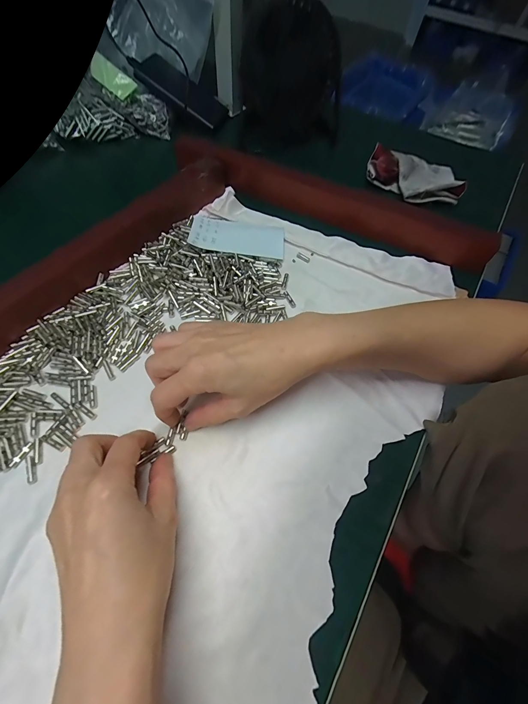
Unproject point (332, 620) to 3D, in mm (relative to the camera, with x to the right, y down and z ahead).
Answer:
(43, 169, 188)

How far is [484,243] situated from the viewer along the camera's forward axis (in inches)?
12.01

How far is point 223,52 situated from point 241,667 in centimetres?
65.8

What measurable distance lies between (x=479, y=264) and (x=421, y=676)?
400 millimetres

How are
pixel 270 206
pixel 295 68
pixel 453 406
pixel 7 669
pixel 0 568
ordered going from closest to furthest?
pixel 7 669 → pixel 0 568 → pixel 453 406 → pixel 270 206 → pixel 295 68

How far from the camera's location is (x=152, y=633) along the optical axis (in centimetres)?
14.2

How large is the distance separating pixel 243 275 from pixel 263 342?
0.419 feet

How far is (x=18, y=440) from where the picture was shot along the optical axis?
23.4 cm

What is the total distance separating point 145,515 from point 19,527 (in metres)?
0.117

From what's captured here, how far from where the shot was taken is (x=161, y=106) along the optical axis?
0.440 meters

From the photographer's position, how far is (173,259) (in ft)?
1.054

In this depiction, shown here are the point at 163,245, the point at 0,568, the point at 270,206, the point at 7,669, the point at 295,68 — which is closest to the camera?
the point at 7,669

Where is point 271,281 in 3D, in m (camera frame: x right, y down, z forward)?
(0.008, -0.076, 0.319)

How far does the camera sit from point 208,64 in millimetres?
442

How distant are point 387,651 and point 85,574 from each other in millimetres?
338

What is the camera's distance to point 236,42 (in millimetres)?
408

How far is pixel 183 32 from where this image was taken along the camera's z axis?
43.0cm

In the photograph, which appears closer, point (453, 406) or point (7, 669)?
point (7, 669)

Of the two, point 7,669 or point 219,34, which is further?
point 219,34

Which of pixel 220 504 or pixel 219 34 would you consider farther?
pixel 219 34

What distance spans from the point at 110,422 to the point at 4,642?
13.7 centimetres

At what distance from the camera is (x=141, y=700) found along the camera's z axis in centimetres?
12.6

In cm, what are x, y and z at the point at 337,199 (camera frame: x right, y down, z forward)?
(8.6, -17.9, 35.0)
